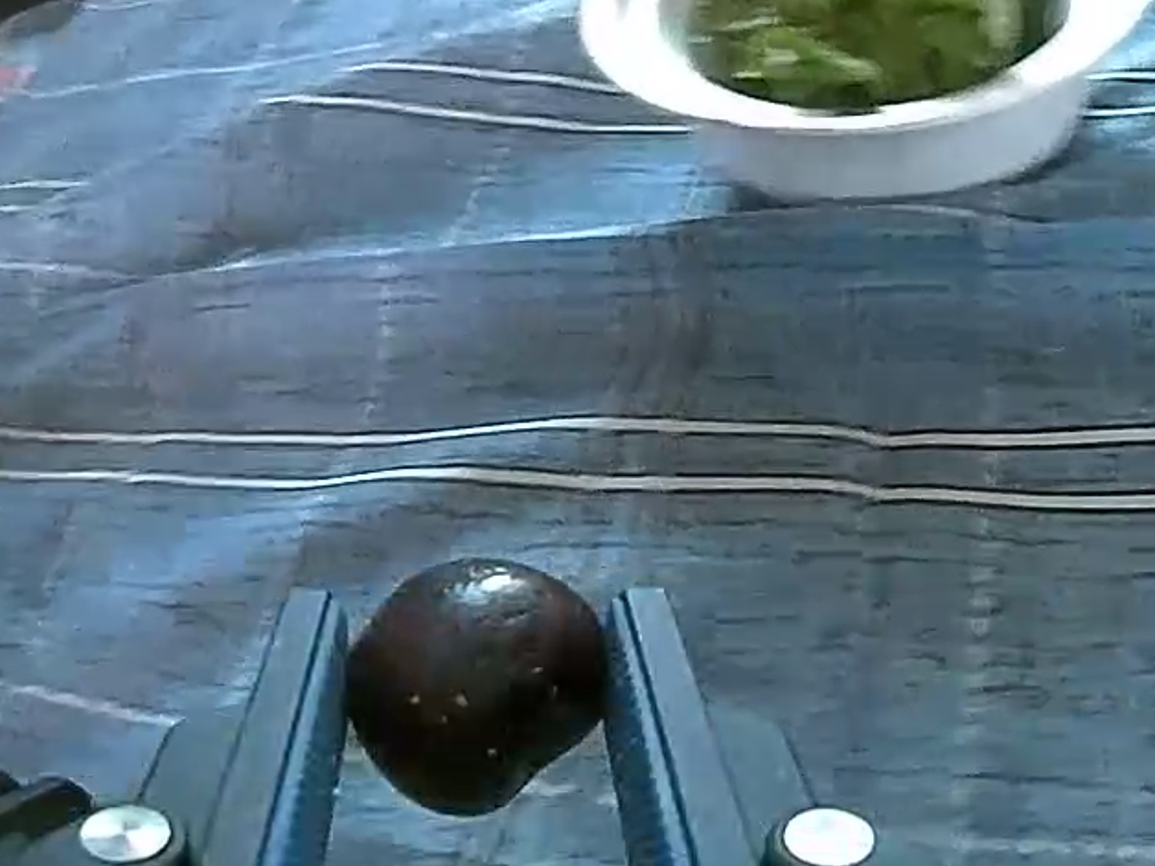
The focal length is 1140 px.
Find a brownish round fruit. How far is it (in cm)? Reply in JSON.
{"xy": [475, 677], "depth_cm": 11.6}
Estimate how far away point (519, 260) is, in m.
0.292
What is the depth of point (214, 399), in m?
0.322
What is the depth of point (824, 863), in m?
0.076
